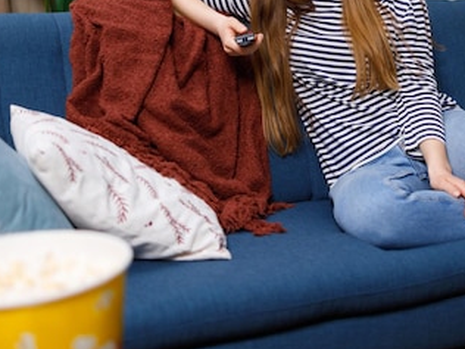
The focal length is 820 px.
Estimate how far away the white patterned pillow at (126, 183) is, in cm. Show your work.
Edge pixels: (12, 140), (230, 252)
Real size ~ 40.1 cm
Apparent size = sqrt((230 - 12)**2 + (252 - 140)**2) = 245 px
Depth = focal length * real size / apparent size = 820 * 40.1 / 245 = 134.2 cm
